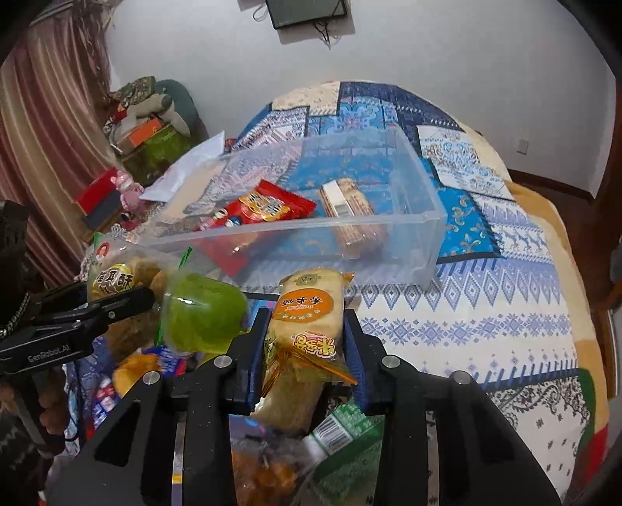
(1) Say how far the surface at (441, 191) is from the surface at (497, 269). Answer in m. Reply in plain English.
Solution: My estimate is 0.125 metres.
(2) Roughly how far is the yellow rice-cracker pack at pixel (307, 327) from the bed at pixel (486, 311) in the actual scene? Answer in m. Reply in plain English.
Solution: Roughly 0.147 metres.
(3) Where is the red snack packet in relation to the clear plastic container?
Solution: The red snack packet is inside the clear plastic container.
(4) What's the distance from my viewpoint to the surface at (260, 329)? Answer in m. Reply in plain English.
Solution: I'd estimate 0.100 metres.
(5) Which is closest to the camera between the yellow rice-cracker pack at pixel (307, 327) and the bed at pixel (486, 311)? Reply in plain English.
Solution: The yellow rice-cracker pack sits closer.
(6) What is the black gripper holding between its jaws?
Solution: A yellow snack packet
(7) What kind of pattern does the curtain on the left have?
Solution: The curtain has vertical stripes.
